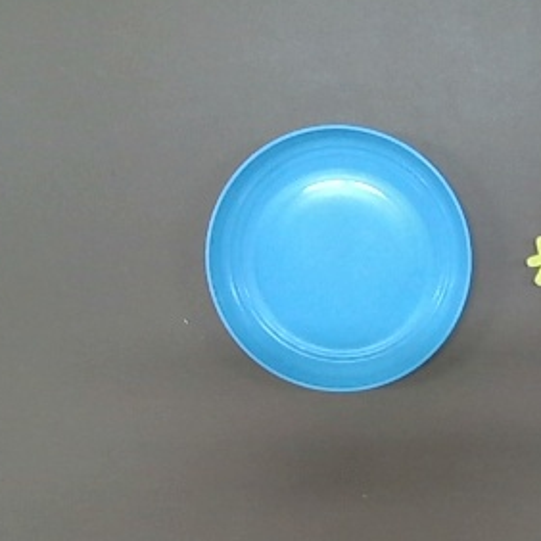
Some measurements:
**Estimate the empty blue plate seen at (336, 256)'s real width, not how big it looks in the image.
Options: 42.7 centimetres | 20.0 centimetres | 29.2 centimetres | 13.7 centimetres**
20.0 centimetres

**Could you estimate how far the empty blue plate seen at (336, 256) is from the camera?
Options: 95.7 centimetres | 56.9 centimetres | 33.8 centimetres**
56.9 centimetres

